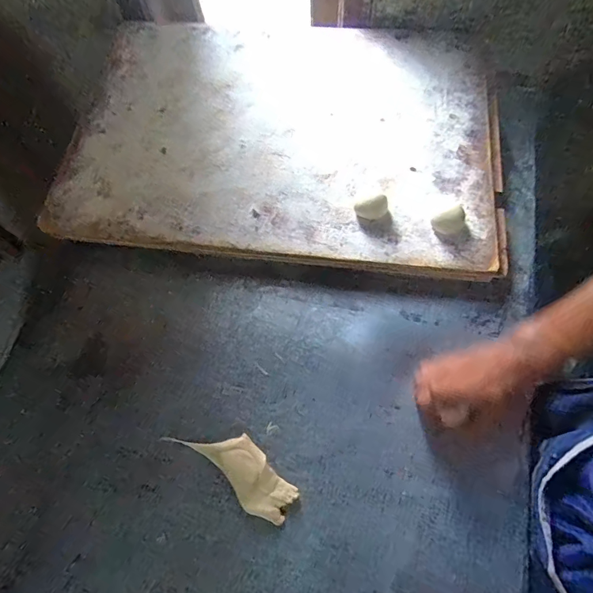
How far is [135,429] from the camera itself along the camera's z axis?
0.474 m

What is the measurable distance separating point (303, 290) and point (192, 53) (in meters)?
0.479

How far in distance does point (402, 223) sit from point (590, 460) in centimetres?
32.0

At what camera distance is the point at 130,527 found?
0.434 m

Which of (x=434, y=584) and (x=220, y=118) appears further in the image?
(x=220, y=118)

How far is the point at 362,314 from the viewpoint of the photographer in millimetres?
510

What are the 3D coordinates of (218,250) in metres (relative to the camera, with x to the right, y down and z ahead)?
(-0.104, -0.061, 0.540)

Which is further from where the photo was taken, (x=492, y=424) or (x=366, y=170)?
(x=366, y=170)

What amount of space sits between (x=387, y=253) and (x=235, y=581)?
0.396m

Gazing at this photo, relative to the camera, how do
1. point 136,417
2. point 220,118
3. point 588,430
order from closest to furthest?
point 588,430 < point 136,417 < point 220,118

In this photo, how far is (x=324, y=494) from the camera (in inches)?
17.16

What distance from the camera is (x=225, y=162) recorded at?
589 millimetres

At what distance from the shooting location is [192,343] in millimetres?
512

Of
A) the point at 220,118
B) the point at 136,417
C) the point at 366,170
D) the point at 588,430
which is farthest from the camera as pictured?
the point at 220,118

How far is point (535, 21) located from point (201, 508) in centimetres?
87.9

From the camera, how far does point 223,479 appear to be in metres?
0.440

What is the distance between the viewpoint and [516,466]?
1.409 feet

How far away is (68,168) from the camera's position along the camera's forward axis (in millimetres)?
606

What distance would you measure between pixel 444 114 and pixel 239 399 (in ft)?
1.626

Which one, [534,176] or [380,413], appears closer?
[380,413]

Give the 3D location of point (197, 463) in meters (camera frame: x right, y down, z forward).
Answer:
(-0.110, 0.185, 0.451)

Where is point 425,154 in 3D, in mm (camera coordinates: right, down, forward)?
(181, -199, 567)

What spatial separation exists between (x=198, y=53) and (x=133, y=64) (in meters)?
0.110
